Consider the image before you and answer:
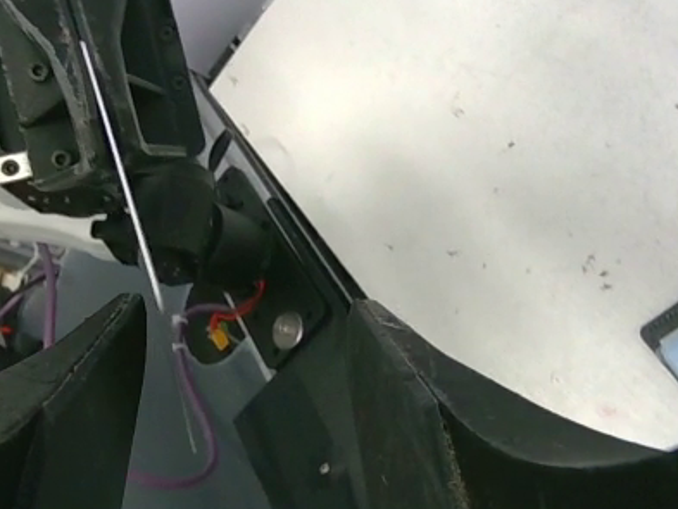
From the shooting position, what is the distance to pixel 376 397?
0.113 meters

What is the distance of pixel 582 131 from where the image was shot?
42.8 cm

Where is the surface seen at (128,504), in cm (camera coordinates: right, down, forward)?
(-18.8, 22.3, 59.6)

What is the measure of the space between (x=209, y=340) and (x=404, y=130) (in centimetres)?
24.3

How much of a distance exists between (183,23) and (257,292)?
1.122ft

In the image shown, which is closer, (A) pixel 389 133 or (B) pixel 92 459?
(B) pixel 92 459

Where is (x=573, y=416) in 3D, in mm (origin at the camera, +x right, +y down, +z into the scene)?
(125, 87, 385)

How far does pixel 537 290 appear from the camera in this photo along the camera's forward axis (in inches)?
16.45

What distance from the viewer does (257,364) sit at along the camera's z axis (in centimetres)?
54.5

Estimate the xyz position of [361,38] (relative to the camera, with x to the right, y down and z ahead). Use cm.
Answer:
(1.9, -18.4, 57.8)

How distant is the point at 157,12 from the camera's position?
23.9cm

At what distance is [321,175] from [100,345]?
0.463m

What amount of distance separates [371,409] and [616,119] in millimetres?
353

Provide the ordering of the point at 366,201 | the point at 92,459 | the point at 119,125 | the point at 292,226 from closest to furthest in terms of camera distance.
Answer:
1. the point at 92,459
2. the point at 119,125
3. the point at 366,201
4. the point at 292,226

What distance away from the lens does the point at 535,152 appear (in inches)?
17.49

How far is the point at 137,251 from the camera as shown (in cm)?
45.8

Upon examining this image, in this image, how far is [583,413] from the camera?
382mm

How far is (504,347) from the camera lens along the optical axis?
0.421 metres

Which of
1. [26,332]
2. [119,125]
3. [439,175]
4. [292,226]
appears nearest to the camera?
[119,125]

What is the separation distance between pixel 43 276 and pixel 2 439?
2.557 feet

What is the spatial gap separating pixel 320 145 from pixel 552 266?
0.233 meters

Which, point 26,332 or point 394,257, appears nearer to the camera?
point 394,257

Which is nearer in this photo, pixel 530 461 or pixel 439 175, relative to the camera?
pixel 530 461
